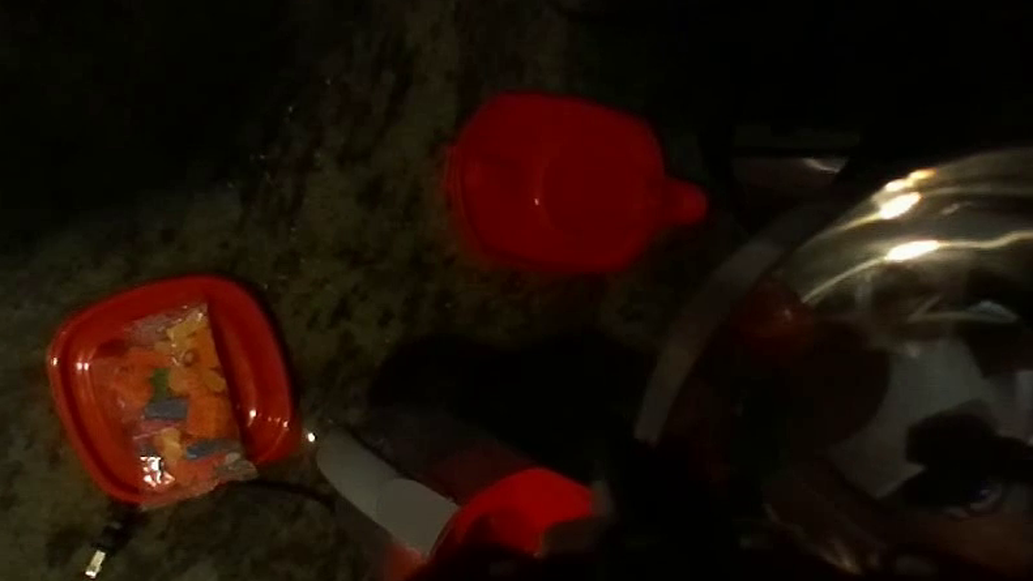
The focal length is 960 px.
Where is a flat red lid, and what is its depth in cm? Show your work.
Pixel: (558, 186)
Endpoints: (566, 275), (584, 100)
Span in pixels = √((584 − 566)² + (275 − 100)²) = 176 px
Real span ≈ 13.7 cm
Distance from the camera = focal length × real span ÷ span in pixels = 960 × 13.7 ÷ 176 = 74.7 cm
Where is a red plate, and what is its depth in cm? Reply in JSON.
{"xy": [265, 381], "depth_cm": 70.9}
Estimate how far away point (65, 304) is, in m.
0.656
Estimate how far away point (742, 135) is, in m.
0.798
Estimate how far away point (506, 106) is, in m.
0.737
